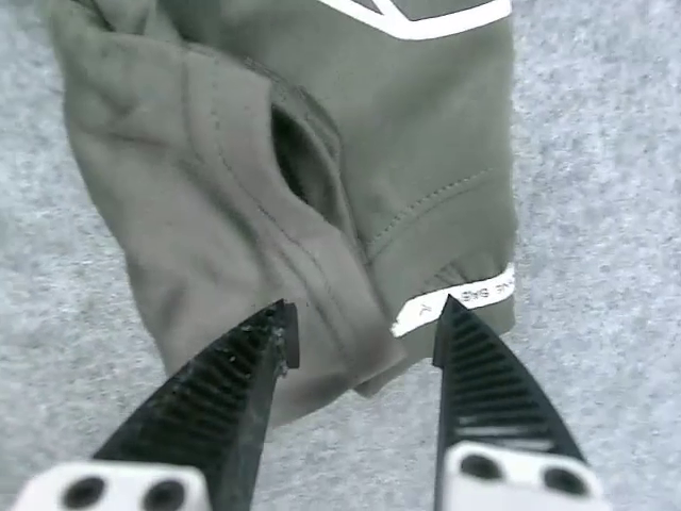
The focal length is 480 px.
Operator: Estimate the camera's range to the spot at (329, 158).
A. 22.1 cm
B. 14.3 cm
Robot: B
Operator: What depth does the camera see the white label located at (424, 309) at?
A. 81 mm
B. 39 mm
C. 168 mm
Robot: C
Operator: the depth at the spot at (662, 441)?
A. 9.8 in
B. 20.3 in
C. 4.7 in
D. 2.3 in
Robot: A
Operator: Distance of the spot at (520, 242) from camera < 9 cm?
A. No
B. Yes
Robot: A
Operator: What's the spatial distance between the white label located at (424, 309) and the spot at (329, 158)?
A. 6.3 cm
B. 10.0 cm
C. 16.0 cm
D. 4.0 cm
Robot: A
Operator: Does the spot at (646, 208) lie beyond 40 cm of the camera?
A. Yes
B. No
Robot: B
